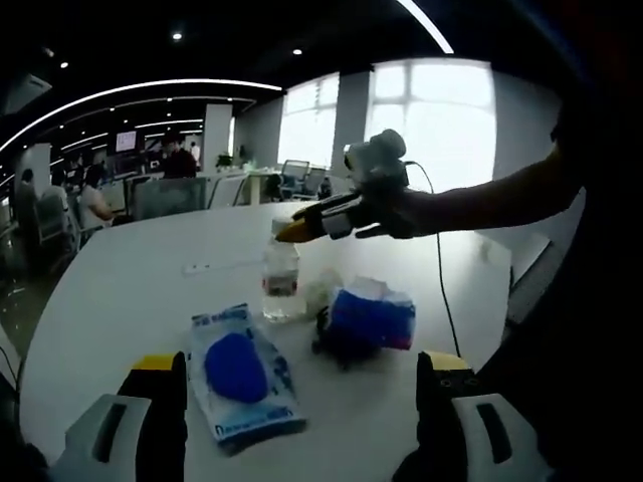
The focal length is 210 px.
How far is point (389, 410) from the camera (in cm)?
20.3
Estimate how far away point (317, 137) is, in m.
3.212
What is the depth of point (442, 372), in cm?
7.3
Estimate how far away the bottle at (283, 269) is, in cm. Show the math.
Actual size ~ 5.7 cm
Edge pixels: (263, 271), (299, 269)
Size in pixels = sqrt((299 - 263)**2 + (271 - 269)**2) = 36 px
Distance = focal length * actual size / size in pixels = 210 * 5.7 / 36 = 33.2 cm
